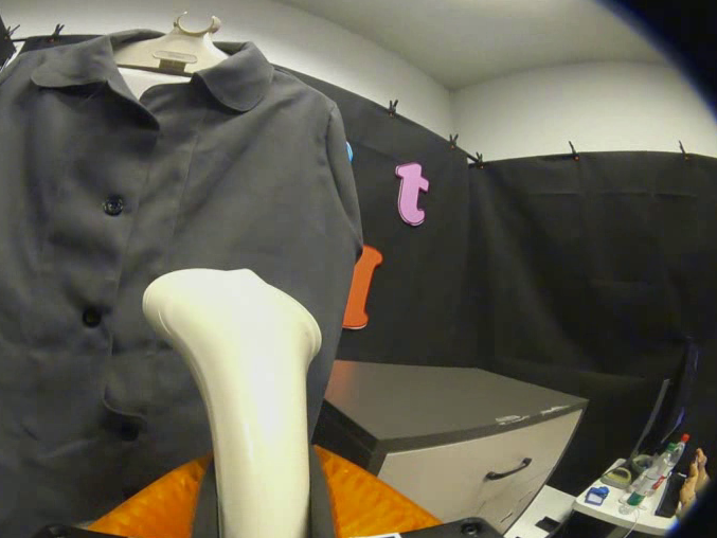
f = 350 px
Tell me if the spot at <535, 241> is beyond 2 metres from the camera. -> no
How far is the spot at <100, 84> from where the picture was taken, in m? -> 0.216 metres
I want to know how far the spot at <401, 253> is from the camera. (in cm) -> 139.3 centimetres
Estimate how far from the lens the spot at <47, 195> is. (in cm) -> 19.3 centimetres
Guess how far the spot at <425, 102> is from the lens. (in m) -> 2.582 metres
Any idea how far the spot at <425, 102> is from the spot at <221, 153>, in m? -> 2.828 metres
